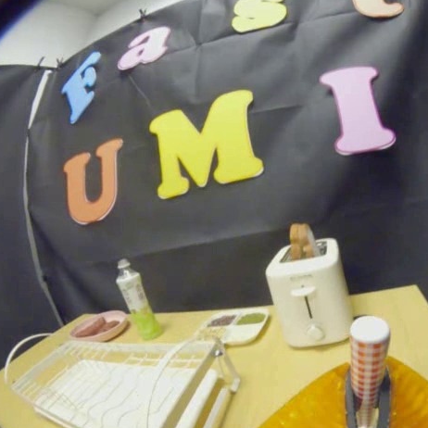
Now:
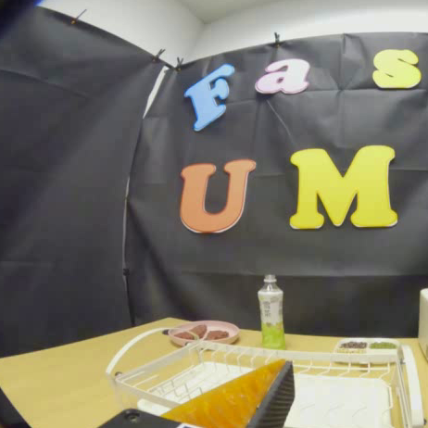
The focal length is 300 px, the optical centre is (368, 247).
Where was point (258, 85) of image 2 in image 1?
[120, 63]
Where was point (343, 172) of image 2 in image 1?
[200, 128]
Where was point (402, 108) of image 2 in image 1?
[263, 48]
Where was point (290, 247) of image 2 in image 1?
[164, 220]
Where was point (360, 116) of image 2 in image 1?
[217, 66]
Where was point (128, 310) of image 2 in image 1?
[57, 314]
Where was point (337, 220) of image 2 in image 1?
[201, 181]
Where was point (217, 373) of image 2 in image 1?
[90, 372]
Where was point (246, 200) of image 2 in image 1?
[118, 180]
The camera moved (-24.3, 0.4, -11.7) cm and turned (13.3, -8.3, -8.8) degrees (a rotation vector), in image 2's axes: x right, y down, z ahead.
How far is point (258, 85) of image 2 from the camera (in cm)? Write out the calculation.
In image 1: (120, 63)
Lens distortion: too large to triangulate
Depth: about 98.3 cm
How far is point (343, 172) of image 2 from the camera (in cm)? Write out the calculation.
In image 1: (200, 128)
Lens distortion: too large to triangulate
Depth: about 95.9 cm
